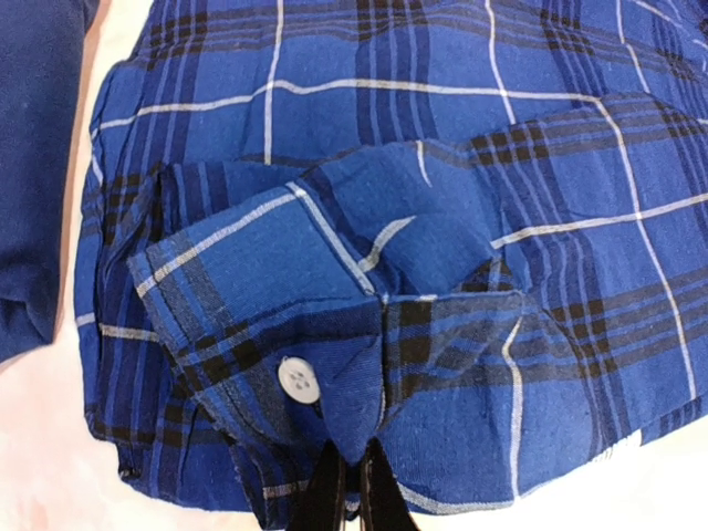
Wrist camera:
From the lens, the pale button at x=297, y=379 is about 3.6 inches away.
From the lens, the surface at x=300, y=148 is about 6.2 inches away.
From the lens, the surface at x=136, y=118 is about 6.3 inches away.
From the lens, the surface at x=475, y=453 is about 3.8 inches away.
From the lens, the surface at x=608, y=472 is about 5.3 inches away.
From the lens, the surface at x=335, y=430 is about 3.3 inches away.
